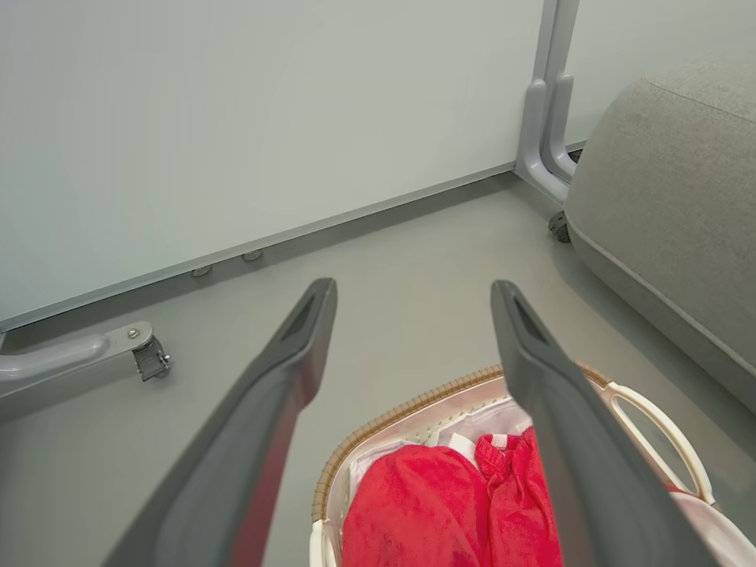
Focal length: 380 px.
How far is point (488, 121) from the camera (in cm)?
72.2
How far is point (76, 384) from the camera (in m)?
0.593
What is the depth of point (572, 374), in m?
0.082
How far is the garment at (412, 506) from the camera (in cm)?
32.5
